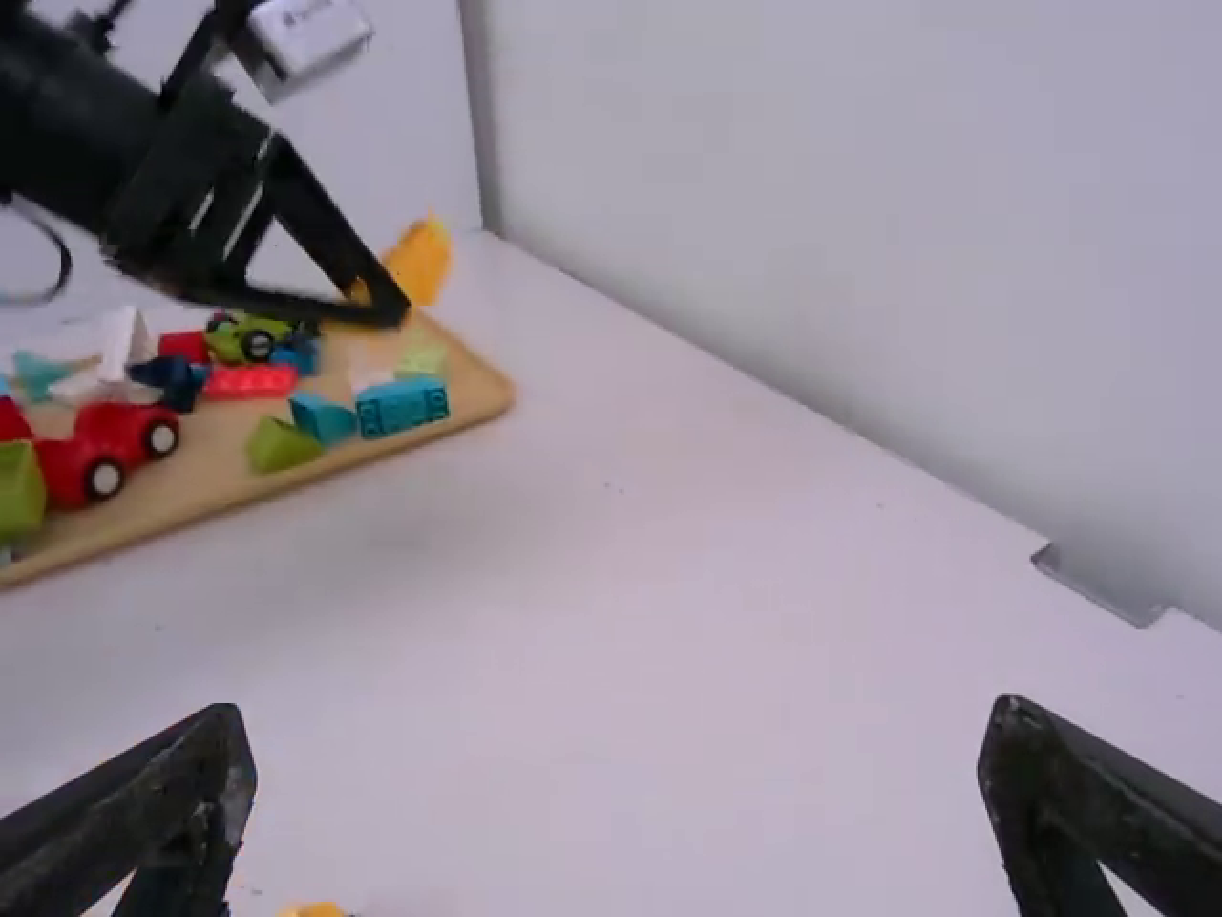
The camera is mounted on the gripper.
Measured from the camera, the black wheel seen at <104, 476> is 46.3 cm away.
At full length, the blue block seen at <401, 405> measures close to 6.1 cm.
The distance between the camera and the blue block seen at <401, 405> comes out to 51.9 cm.
